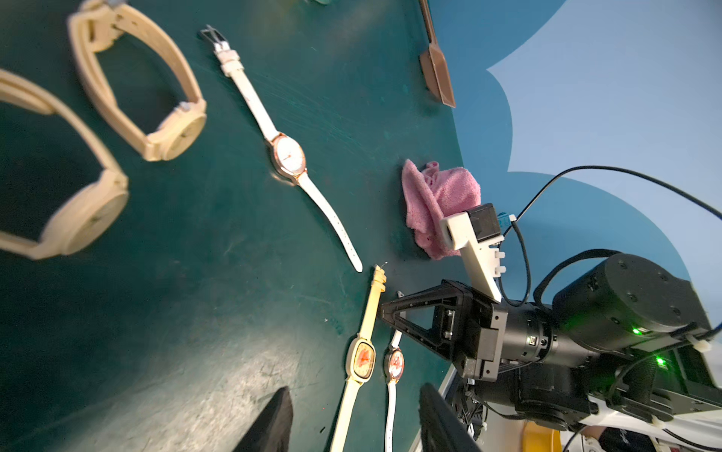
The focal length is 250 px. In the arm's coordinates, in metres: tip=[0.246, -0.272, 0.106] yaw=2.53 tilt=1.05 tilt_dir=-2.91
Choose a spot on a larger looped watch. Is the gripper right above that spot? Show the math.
Larger looped watch: at (103, 19)
Spot straight below the gripper: (239, 360)
Error right in the image ≈ -0.086 m
Error up in the image ≈ 0.146 m
Image right, in the arm's axes = (cos(yaw), sin(yaw)) = (cos(2.53), sin(2.53)) = (-0.819, 0.574)
Image up, in the arm's axes = (-sin(yaw), cos(yaw)) = (-0.574, -0.819)
Move = error right × image right + error up × image up = -0.086 × (-0.819, 0.574) + 0.146 × (-0.574, -0.819) = (-0.013, -0.169) m
Goal = tip + move = (0.246, -0.272) + (-0.013, -0.169) = (0.233, -0.441) m
Distance to move = √((-0.013)² + (-0.169)²) = 0.169 m
Lined up (within 0.02 m)? 0.169 ≥ 0.02, so no
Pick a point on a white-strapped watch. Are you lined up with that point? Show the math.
White-strapped watch: at (287, 153)
Spot straight below the gripper: (239, 360)
Error right in the image ≈ 0.018 m
Error up in the image ≈ 0.137 m
Image right, in the arm's axes = (cos(yaw), sin(yaw)) = (cos(2.53), sin(2.53)) = (-0.819, 0.574)
Image up, in the arm's axes = (-sin(yaw), cos(yaw)) = (-0.574, -0.819)
Move = error right × image right + error up × image up = 0.018 × (-0.819, 0.574) + 0.137 × (-0.574, -0.819) = (-0.093, -0.102) m
Goal = tip + move = (0.246, -0.272) + (-0.093, -0.102) = (0.153, -0.374) m
Distance to move = √((-0.093)² + (-0.102)²) = 0.138 m
Lined up (within 0.02 m)? 0.138 ≥ 0.02, so no
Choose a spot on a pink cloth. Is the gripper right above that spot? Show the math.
Pink cloth: at (440, 193)
Spot straight below the gripper: (239, 360)
Error right in the image ≈ 0.248 m
Error up in the image ≈ 0.175 m
Image right, in the arm's axes = (cos(yaw), sin(yaw)) = (cos(2.53), sin(2.53)) = (-0.819, 0.574)
Image up, in the arm's axes = (-sin(yaw), cos(yaw)) = (-0.574, -0.819)
Move = error right × image right + error up × image up = 0.248 × (-0.819, 0.574) + 0.175 × (-0.574, -0.819) = (-0.304, -0.001) m
Goal = tip + move = (0.246, -0.272) + (-0.304, -0.001) = (-0.058, -0.273) m
Distance to move = √((-0.304)² + (-0.001)²) = 0.304 m
Lined up (within 0.02 m)? 0.304 ≥ 0.02, so no
